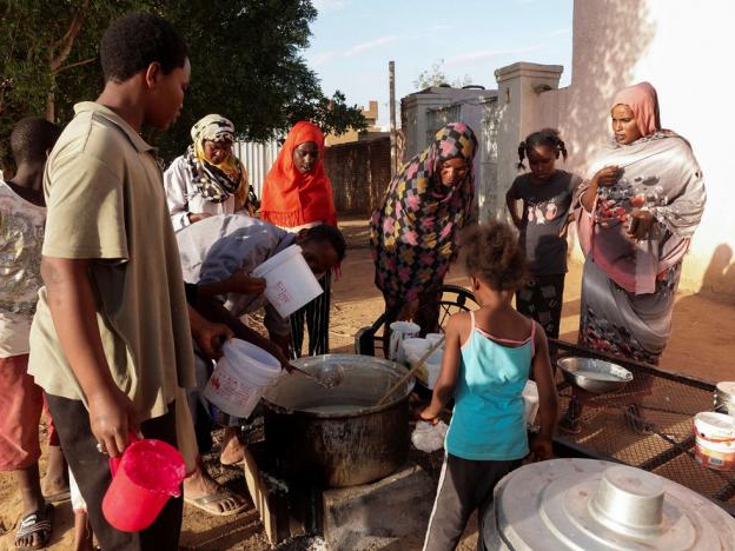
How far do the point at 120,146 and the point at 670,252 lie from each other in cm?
289

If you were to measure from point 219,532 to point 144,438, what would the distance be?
1.31 m

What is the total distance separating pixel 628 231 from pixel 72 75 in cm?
436

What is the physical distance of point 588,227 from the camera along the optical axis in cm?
330

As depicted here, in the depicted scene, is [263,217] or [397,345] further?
[263,217]

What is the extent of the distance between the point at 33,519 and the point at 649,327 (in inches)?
128

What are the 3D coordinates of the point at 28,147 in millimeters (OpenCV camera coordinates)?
(-1378, -521, 2269)

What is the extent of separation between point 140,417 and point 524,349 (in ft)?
3.85

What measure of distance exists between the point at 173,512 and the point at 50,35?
350 centimetres

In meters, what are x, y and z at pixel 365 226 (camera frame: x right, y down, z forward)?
(-0.04, -1.20, 13.55)

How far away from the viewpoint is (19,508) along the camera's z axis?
2662mm

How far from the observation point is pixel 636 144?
3072 millimetres

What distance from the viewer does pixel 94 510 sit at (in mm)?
1465

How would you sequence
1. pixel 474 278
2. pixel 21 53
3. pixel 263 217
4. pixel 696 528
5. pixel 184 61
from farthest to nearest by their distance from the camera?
1. pixel 263 217
2. pixel 21 53
3. pixel 474 278
4. pixel 184 61
5. pixel 696 528

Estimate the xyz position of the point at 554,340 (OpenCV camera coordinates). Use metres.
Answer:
(0.99, 0.35, 2.89)

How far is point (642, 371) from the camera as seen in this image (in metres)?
2.50

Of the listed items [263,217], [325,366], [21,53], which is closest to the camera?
[325,366]

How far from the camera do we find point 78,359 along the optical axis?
1229 millimetres

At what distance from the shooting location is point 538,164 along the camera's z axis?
4041 millimetres

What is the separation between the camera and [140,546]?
1460 millimetres

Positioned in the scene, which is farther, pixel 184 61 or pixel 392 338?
pixel 392 338

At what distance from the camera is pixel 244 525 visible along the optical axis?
255 centimetres

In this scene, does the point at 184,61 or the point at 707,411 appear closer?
the point at 184,61
